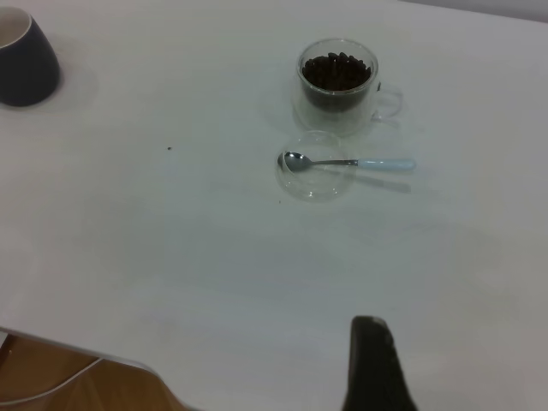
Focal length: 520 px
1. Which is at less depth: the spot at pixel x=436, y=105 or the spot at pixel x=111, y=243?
spot at pixel x=111, y=243
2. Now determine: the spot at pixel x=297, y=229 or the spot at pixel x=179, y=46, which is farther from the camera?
spot at pixel x=179, y=46
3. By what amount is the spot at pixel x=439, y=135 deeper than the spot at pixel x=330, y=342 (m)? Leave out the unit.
0.115
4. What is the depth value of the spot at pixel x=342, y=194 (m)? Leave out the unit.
0.549
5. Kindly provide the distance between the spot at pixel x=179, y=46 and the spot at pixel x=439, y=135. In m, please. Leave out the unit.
0.338
